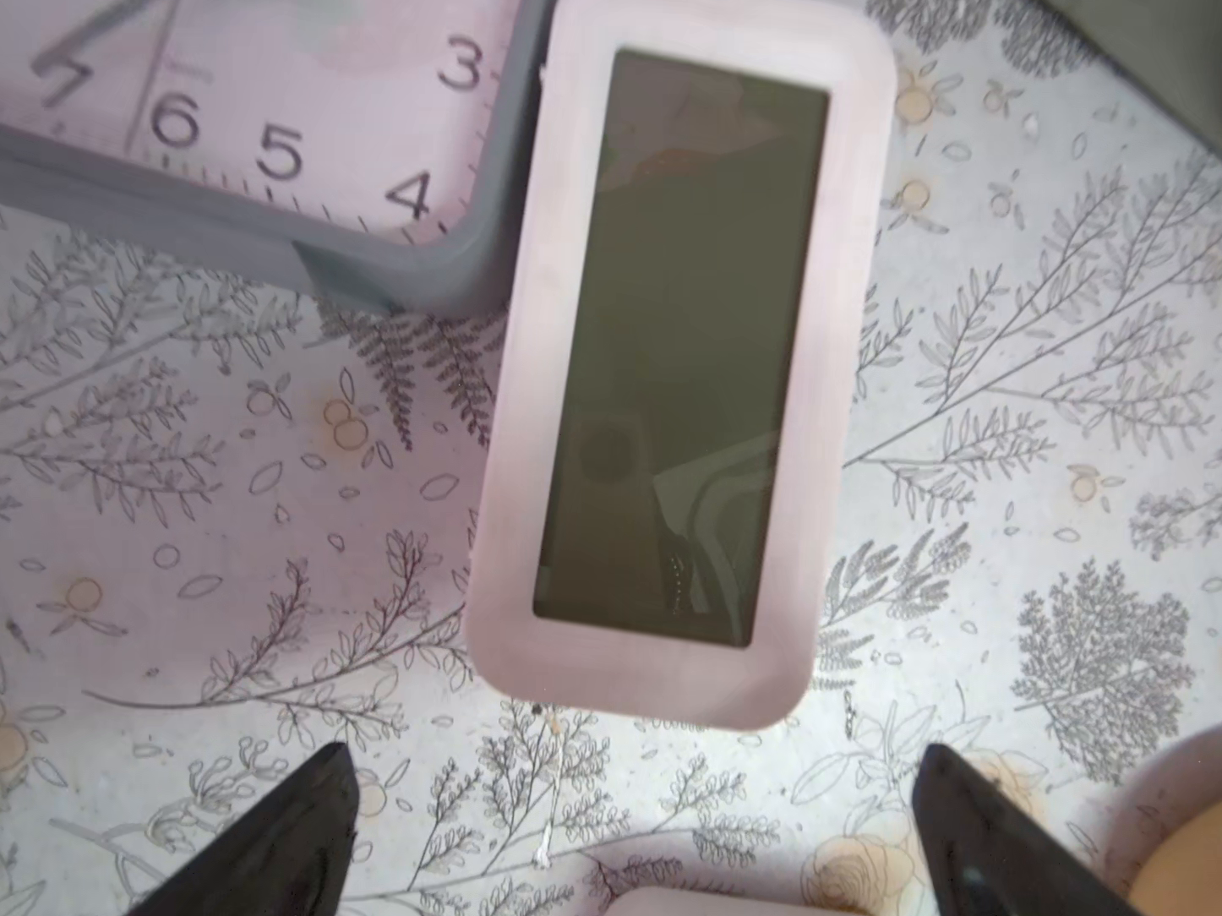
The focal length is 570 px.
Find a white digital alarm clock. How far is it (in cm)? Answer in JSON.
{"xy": [716, 110], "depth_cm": 11.1}
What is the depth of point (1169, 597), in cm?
17.0
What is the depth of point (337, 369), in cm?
14.9
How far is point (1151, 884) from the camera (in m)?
0.160
